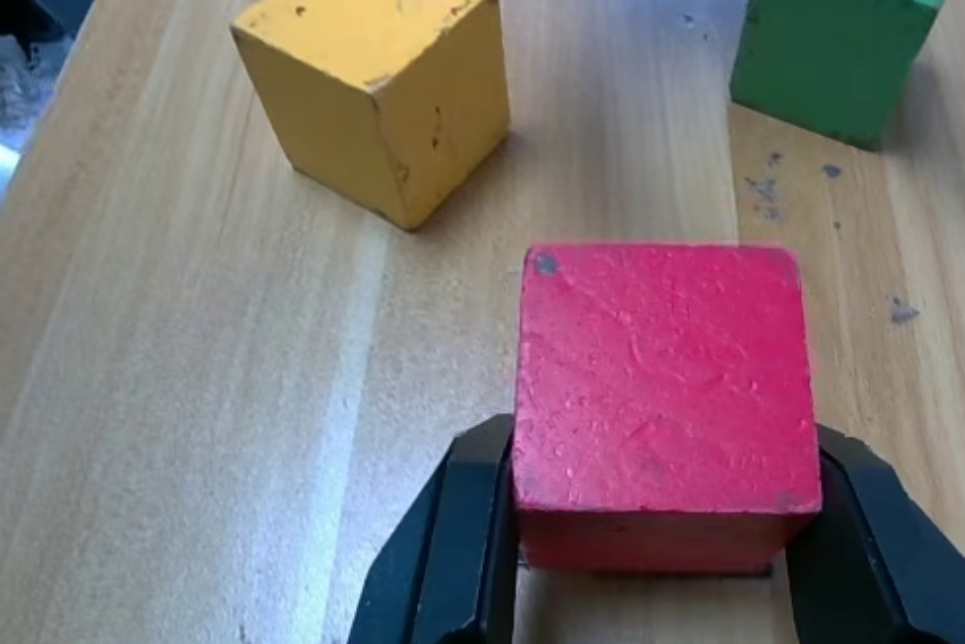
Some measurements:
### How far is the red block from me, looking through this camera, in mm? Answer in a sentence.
The camera is 101 mm from the red block.

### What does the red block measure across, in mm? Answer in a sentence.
It measures about 38 mm.

